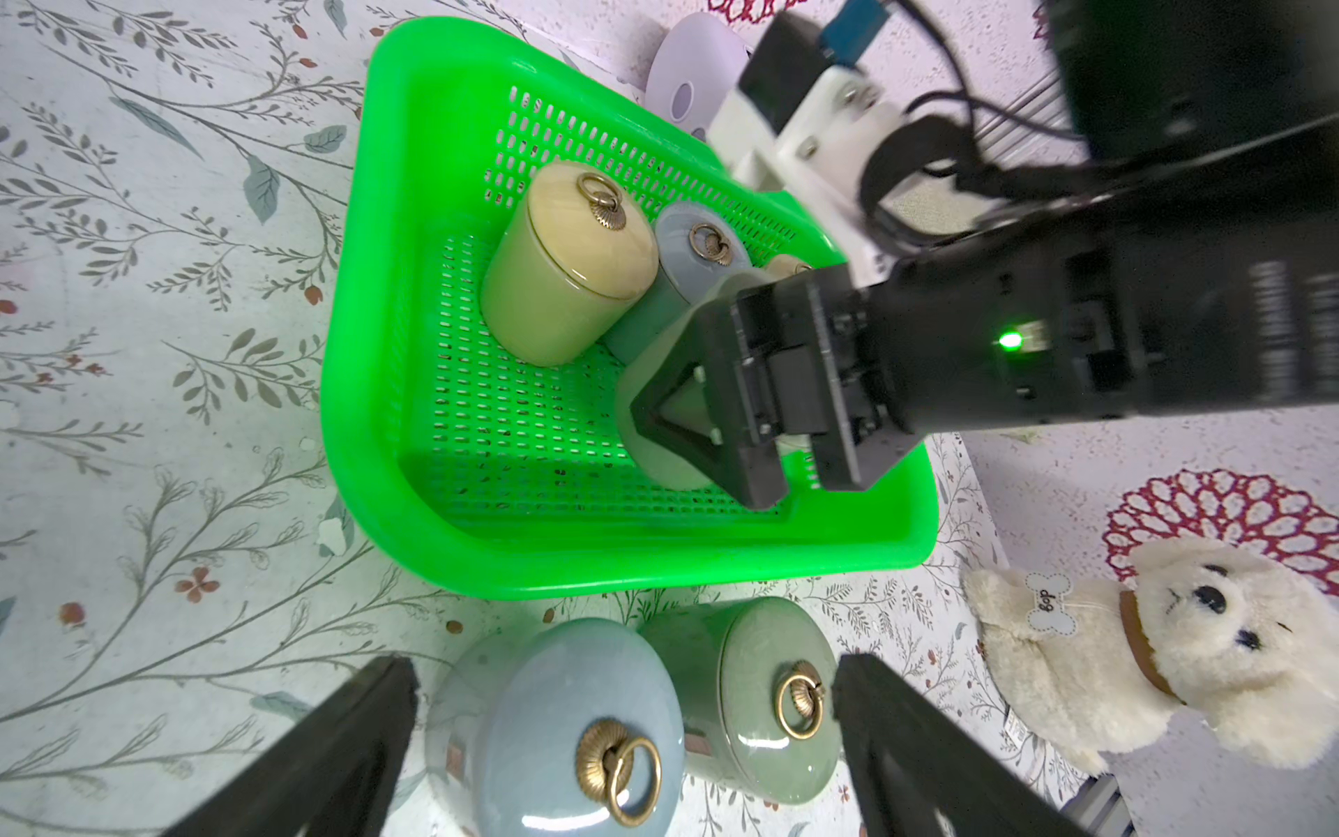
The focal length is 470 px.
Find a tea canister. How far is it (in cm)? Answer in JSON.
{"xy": [574, 263], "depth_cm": 22.7}
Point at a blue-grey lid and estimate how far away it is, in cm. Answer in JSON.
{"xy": [588, 675], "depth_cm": 16.3}
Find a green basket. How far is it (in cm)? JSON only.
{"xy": [490, 480], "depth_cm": 25.6}
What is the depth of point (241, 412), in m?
0.210
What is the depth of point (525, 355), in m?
0.287
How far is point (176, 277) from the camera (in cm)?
21.4
